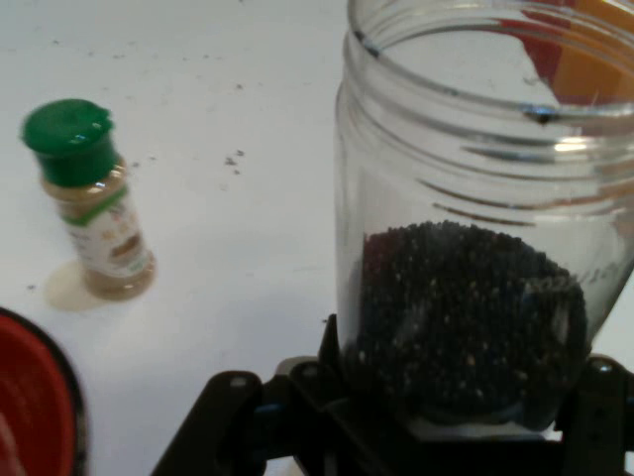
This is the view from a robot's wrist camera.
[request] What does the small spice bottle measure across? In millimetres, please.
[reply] about 32 mm
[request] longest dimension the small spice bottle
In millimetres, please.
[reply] about 107 mm
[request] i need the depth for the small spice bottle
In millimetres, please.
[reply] about 255 mm
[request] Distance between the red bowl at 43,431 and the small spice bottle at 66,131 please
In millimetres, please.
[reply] about 122 mm
